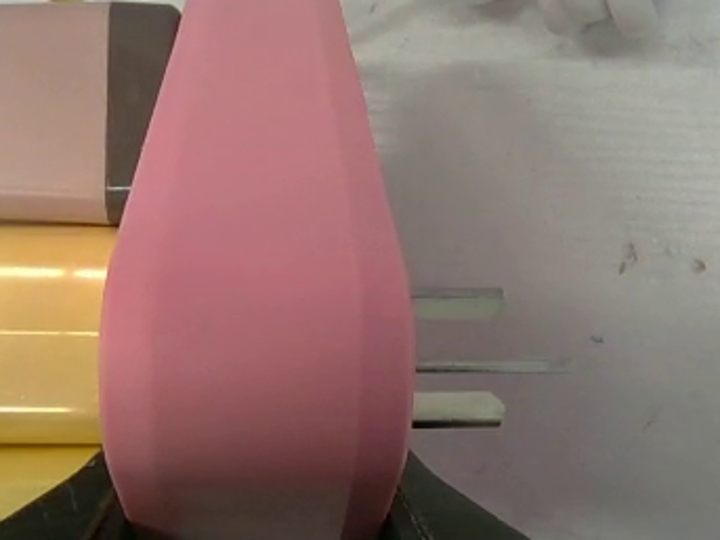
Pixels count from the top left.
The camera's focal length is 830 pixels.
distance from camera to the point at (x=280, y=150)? 103mm.
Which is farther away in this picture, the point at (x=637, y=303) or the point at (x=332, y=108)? The point at (x=637, y=303).
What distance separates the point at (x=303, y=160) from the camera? 101mm.
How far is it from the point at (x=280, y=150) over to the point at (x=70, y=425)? 75mm.
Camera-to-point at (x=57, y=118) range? 149mm.
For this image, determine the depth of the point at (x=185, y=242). 84mm.
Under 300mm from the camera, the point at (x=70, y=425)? Yes.
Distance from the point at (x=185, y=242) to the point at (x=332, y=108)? 40mm.
